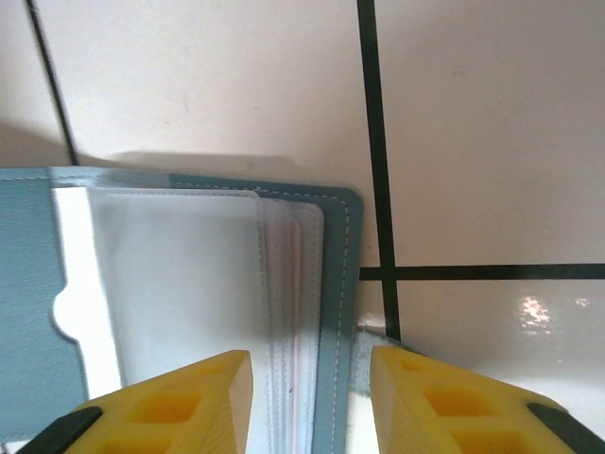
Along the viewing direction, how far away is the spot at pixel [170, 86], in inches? About 4.1 inches.
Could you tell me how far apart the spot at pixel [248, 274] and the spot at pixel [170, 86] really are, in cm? About 5.8 centimeters.
